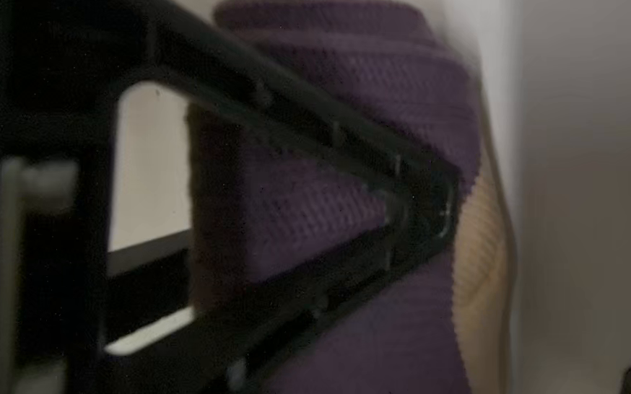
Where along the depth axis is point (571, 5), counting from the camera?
8.2 cm.
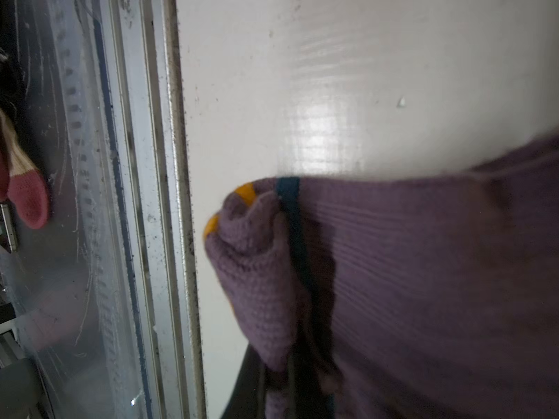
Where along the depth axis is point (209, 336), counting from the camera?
14.1 cm.
